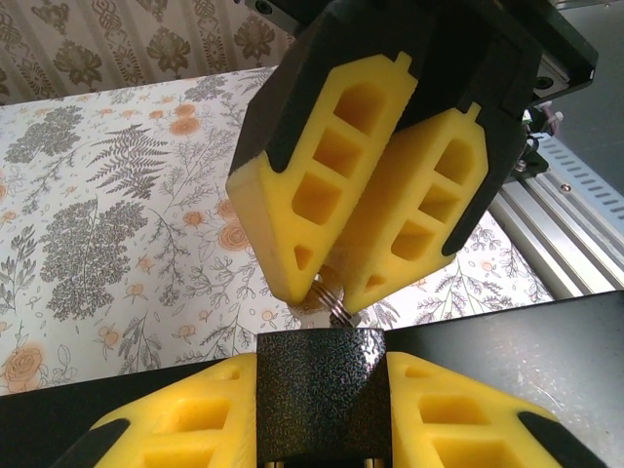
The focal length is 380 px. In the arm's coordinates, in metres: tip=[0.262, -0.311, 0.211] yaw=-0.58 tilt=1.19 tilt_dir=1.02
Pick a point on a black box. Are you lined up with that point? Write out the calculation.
Black box: at (323, 398)
Going straight down, the gripper lands at: (322, 373)
Offset right in the picture ≈ 0.001 m
Offset up in the picture ≈ -0.009 m
Picture right, in the arm's axes = (cos(yaw), sin(yaw)) = (cos(-0.58), sin(-0.58)) = (0.836, -0.548)
Picture up, in the arm's axes = (-sin(yaw), cos(yaw)) = (0.548, 0.836)
Move = offset right × picture right + offset up × picture up = 0.001 × (0.836, -0.548) + (-0.009) × (0.548, 0.836) = (-0.004, -0.008) m
Target = tip + move = (0.262, -0.311) + (-0.004, -0.008) = (0.258, -0.319) m
Distance to move = √((-0.004)² + (-0.008)²) = 0.009 m
Lined up (within 0.02 m)? 0.009 < 0.02, so yes
